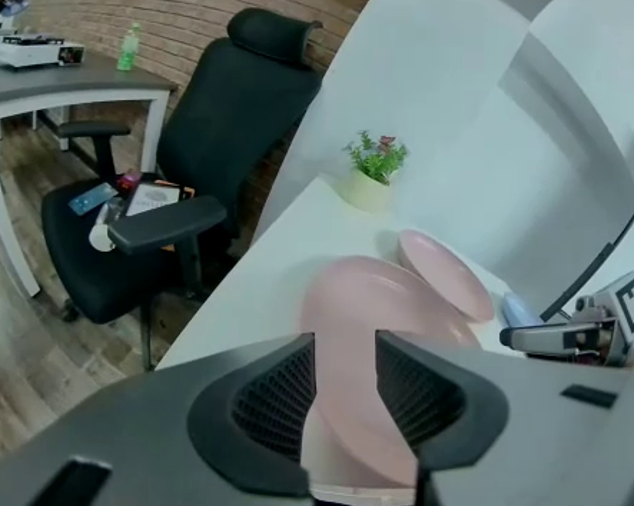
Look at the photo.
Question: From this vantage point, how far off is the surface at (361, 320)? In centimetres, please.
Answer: 23.0 cm

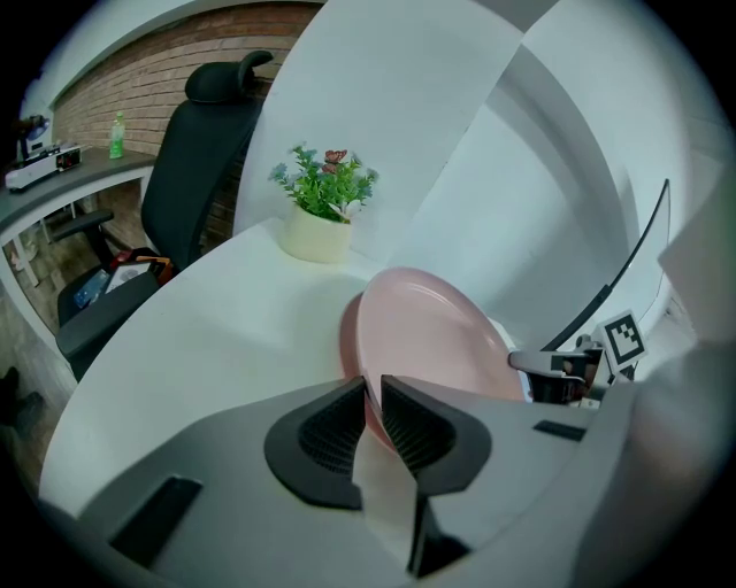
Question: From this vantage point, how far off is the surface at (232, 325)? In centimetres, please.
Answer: 14.4 cm

